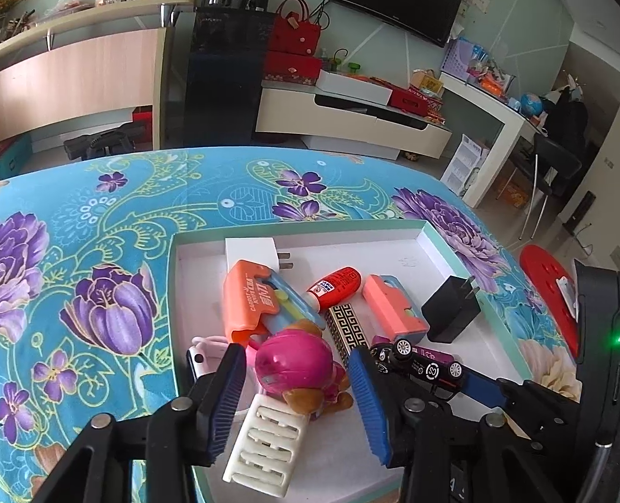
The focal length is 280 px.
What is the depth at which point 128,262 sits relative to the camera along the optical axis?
217 millimetres

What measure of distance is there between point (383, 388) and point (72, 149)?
53.21 inches

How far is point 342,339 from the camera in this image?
19.9 cm

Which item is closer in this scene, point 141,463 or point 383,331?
point 141,463

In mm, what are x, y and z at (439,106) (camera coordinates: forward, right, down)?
(1657, 926, -1050)

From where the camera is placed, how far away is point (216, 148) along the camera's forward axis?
1.246ft

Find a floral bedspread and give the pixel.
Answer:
[39, 252]

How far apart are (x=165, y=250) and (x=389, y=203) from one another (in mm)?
295

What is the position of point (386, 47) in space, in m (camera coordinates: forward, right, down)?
(1.420, 0.508, -1.330)

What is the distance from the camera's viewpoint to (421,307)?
0.860 ft

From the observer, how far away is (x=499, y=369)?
8.97 inches

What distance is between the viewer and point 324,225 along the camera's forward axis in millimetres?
277

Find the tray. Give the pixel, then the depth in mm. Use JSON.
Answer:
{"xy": [446, 254], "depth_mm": 306}

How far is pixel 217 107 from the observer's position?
3.498 ft

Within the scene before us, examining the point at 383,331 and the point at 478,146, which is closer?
the point at 383,331

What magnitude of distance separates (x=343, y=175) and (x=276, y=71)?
45.05 inches

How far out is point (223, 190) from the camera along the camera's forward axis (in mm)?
313

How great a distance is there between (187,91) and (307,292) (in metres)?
1.149

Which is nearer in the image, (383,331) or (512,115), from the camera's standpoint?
(383,331)
